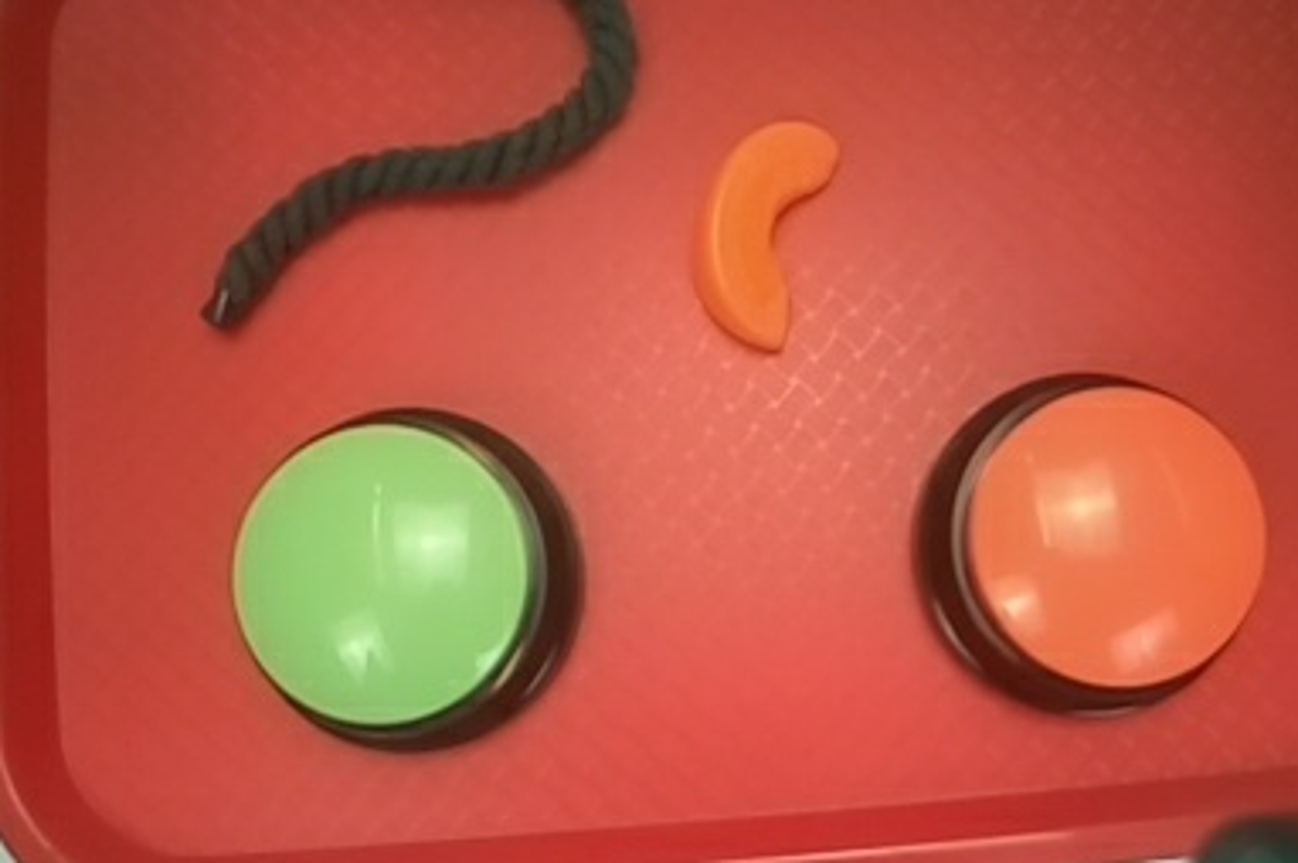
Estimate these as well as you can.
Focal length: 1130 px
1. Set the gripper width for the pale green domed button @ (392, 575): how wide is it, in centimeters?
7.6
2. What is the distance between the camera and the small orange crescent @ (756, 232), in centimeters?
28.0
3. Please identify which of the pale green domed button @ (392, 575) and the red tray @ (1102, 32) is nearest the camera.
pale green domed button
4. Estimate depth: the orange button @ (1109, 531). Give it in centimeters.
25.3
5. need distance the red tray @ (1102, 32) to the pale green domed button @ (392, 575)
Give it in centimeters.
23.6
